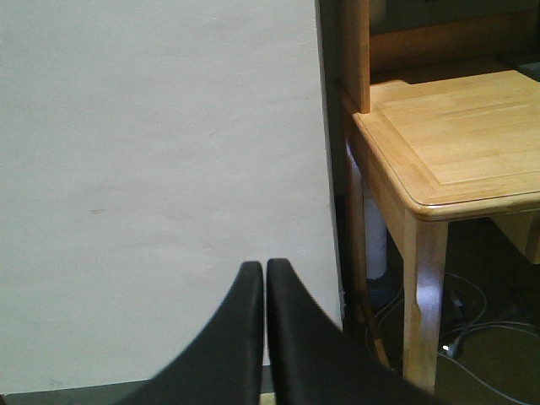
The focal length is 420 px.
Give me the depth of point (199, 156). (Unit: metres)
That's 0.762 m.

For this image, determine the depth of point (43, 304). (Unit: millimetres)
Its depth is about 914 mm.

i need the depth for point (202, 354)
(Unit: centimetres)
It's roughly 7.3 cm from the lens.

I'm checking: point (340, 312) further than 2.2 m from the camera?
No

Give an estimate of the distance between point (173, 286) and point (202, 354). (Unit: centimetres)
Just about 87.5 cm.

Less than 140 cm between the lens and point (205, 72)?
Yes

